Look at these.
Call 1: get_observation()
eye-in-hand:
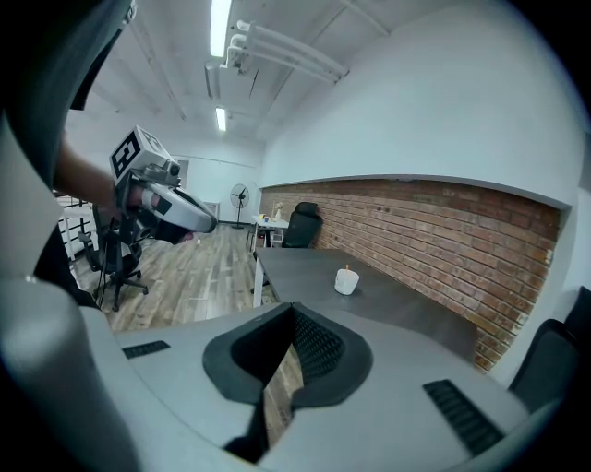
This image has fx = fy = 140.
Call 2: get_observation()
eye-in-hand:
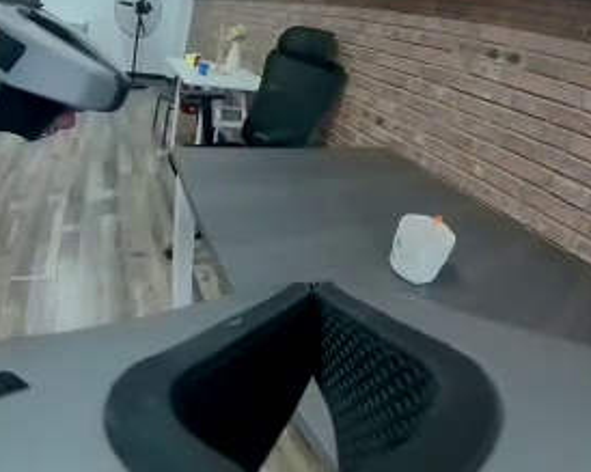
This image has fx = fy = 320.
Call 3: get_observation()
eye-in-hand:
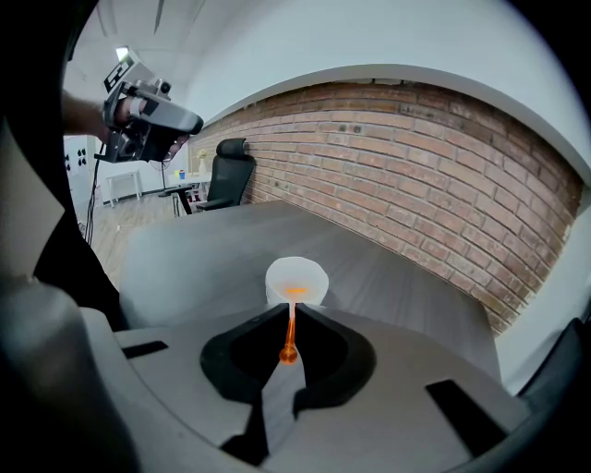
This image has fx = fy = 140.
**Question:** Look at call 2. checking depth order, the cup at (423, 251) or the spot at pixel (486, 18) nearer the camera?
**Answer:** the cup at (423, 251)

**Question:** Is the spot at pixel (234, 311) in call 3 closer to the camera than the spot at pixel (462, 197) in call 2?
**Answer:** yes

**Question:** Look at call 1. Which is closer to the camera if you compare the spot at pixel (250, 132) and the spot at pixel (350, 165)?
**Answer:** the spot at pixel (350, 165)

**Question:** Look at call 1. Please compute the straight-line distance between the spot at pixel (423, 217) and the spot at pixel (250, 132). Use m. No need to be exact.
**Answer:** 4.5 m

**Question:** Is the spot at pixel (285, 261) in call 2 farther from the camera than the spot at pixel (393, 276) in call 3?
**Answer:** yes

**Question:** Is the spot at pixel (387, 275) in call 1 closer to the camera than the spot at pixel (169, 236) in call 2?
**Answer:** yes

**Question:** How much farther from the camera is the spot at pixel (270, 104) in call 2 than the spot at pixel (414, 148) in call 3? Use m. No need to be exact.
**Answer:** 1.1 m

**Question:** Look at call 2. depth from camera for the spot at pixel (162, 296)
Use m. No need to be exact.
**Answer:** 1.3 m

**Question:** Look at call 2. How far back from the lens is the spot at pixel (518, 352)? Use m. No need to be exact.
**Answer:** 0.4 m

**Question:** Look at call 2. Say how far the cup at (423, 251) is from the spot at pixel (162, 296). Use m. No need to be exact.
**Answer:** 1.1 m

